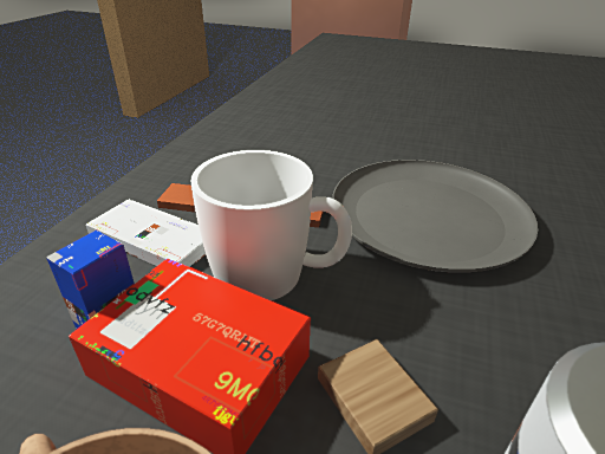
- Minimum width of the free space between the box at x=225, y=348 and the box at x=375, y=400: 13 millimetres
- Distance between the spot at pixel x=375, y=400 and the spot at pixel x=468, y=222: 223 millimetres
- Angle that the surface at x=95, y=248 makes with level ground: 0°
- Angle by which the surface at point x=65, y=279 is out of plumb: 0°
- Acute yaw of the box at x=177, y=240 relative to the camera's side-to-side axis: 29°
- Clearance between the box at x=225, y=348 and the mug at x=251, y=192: 13 millimetres
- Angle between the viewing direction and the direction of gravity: 55°
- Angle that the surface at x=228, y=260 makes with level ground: 85°
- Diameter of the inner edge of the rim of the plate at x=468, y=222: 182 millimetres
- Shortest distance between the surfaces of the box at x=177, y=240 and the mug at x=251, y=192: 14 millimetres
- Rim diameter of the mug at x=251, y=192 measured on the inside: 74 millimetres
